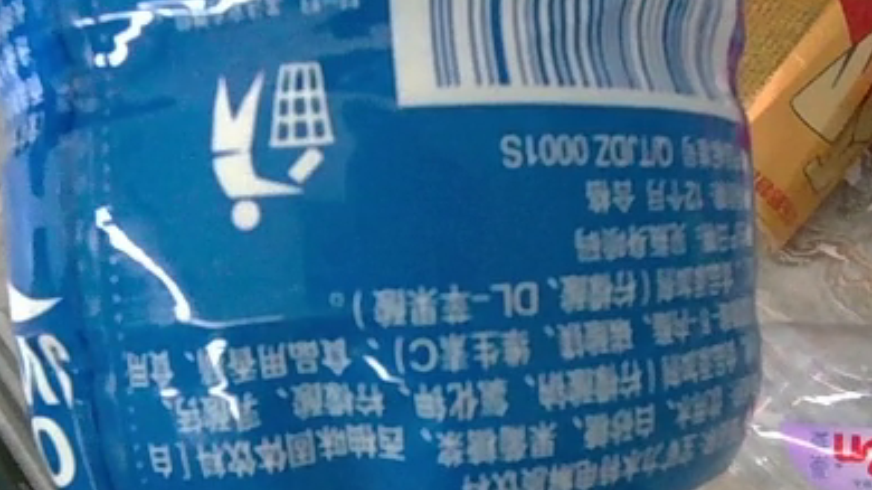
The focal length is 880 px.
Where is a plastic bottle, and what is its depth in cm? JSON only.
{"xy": [381, 253], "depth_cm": 5.4}
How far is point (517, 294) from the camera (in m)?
0.057
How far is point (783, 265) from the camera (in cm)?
30.7
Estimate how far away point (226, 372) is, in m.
0.057
